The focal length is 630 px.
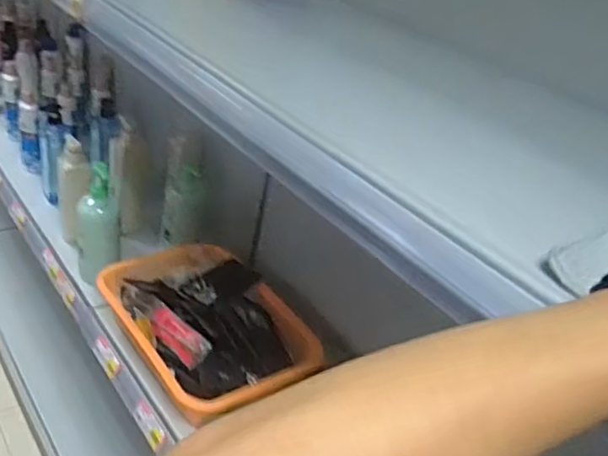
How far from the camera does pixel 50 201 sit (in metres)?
1.454

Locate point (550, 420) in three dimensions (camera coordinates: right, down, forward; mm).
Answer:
(91, 74, 260)

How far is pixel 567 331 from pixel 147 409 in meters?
0.886

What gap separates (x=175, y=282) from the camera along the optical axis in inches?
47.39

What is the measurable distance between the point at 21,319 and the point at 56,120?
804 millimetres

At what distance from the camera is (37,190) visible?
1494 millimetres

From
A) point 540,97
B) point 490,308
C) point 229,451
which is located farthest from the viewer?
point 540,97

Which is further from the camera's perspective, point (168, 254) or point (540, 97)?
point (168, 254)

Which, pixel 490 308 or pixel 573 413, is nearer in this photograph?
pixel 573 413

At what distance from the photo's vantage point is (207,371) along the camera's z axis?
1.040 m

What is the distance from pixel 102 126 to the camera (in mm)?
1485

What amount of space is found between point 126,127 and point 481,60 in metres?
0.765

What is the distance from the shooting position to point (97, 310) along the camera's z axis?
46.24 inches

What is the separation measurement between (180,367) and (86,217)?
0.371m

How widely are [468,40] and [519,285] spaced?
18.85 inches

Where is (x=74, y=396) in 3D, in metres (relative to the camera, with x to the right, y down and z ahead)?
(-0.691, 0.508, 1.789)

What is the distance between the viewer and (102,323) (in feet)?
3.796

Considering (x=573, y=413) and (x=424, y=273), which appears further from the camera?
(x=424, y=273)

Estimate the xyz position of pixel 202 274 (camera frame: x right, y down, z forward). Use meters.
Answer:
(-0.203, 0.092, 1.214)

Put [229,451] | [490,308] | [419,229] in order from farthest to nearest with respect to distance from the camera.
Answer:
[419,229], [490,308], [229,451]

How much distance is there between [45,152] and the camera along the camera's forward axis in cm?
142.9

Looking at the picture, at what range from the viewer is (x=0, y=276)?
2.012 meters

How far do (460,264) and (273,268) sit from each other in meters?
0.925
